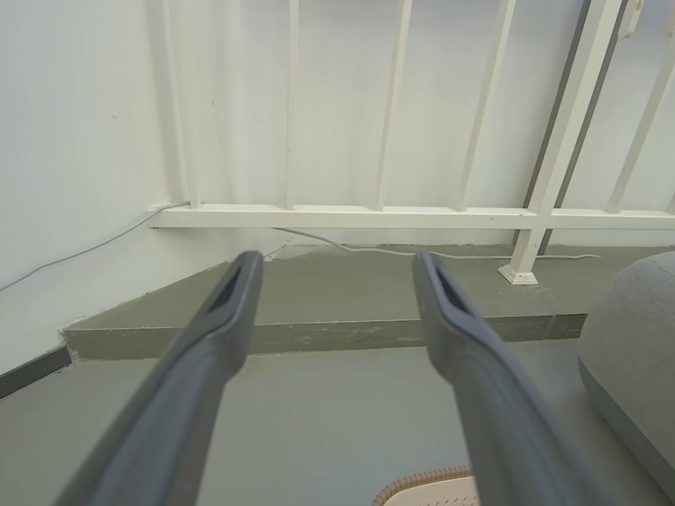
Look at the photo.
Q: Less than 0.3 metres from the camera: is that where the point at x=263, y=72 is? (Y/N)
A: N
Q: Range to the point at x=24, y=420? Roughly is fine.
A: approximately 57 centimetres
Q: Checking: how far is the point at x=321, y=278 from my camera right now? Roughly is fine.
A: approximately 87 centimetres
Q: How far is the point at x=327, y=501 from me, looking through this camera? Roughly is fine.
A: approximately 52 centimetres
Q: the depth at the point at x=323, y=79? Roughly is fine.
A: approximately 87 centimetres
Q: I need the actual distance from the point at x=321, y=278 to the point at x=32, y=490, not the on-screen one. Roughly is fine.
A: approximately 61 centimetres
